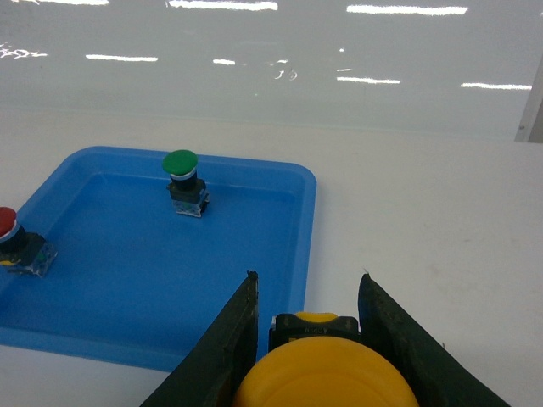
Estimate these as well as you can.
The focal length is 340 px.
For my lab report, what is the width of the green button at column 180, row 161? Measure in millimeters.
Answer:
38 millimeters
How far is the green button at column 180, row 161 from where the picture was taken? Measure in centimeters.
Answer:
36.5 centimeters
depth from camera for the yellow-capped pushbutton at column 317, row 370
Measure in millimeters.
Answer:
65 millimeters
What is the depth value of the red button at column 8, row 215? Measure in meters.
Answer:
0.317 meters
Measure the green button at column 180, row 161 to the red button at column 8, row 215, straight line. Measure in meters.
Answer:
0.166 meters
